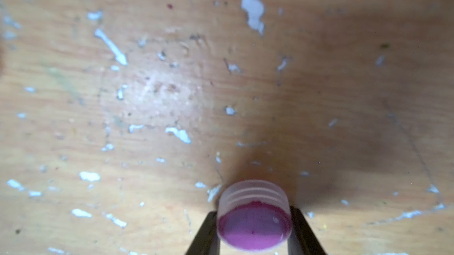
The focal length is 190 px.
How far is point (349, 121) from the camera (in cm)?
7.2
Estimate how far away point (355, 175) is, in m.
0.085
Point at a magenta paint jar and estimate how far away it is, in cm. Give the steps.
Pixel: (254, 224)
Edges: (217, 215), (290, 215)
Size in pixels = 290 − 217 = 73 px
Physical size ≈ 3.0 cm
Distance from the camera = focal length × physical size / size in pixels = 190 × 3.0 / 73 = 7.8 cm
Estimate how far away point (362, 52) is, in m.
0.060
